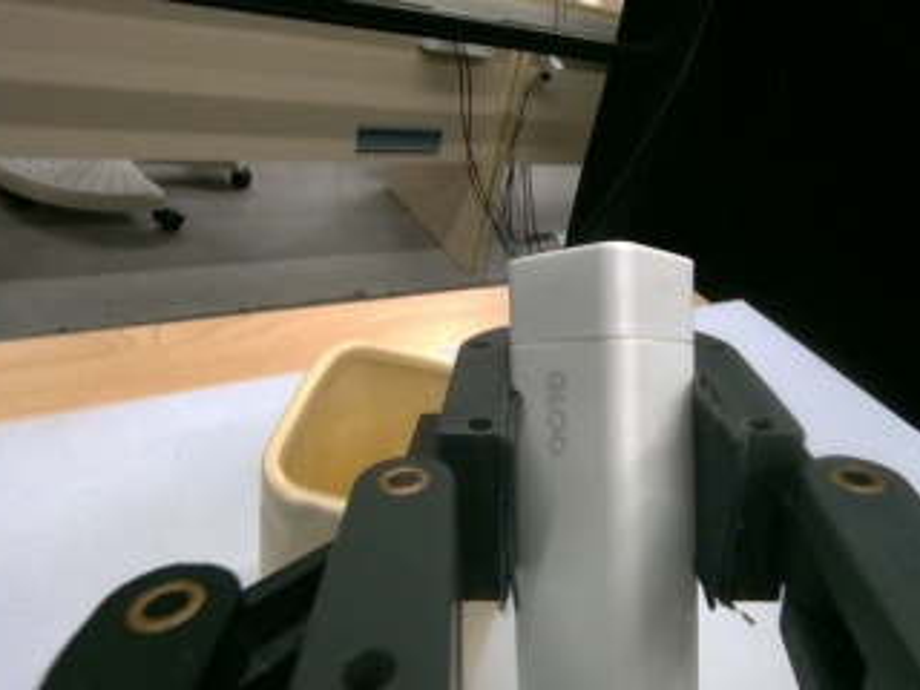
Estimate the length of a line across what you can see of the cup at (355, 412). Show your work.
Actual span ≈ 8.4 cm
Edges: (259, 533), (410, 345)
Apparent span = sqrt((410 - 259)^2 + (533 - 345)^2) = 241 px
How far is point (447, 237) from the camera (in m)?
1.858
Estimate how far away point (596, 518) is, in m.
0.082
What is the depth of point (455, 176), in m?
1.732
